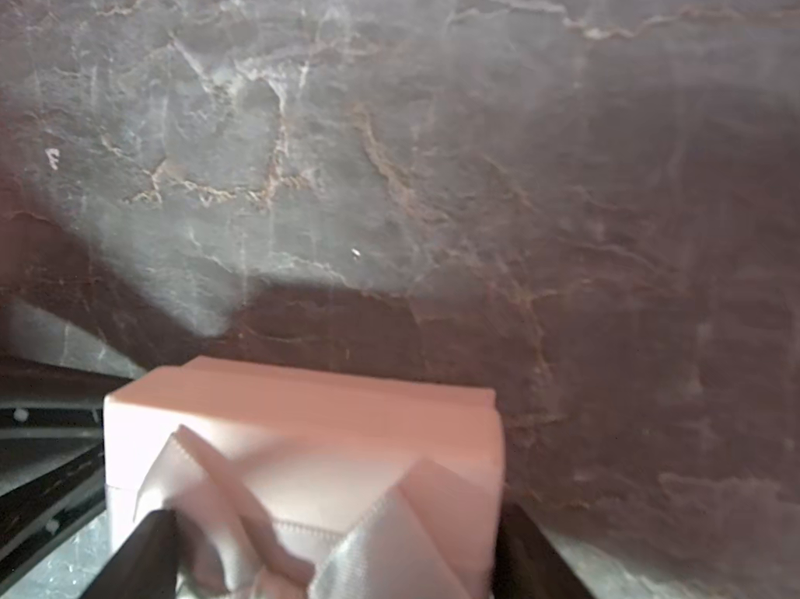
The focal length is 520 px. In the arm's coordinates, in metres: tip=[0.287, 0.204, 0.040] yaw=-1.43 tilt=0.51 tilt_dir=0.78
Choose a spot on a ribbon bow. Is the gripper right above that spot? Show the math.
Ribbon bow: pixel (347, 565)
Where the gripper would land: (328, 543)
Offset right in the picture ~ 0.007 m
Offset up in the picture ~ 0.005 m, ignoring height (the point only appears below the landing spot because of the viewpoint)
Picture right, in the arm's axes = (cos(yaw), sin(yaw)) = (cos(-1.43), sin(-1.43)) = (0.140, -0.990)
Picture up, in the arm's axes = (-sin(yaw), cos(yaw)) = (0.990, 0.140)
Move = offset right * picture right + offset up * picture up = 0.007 * (0.140, -0.990) + 0.005 * (0.990, 0.140) = (0.006, -0.006) m
Goal = tip + move = (0.287, 0.204) + (0.006, -0.006) = (0.293, 0.198) m
Length of the move = sqrt(0.006**2 + (-0.006)**2) = 0.008 m
Lined up (within 0.02 m)? 0.008 < 0.02, so yes
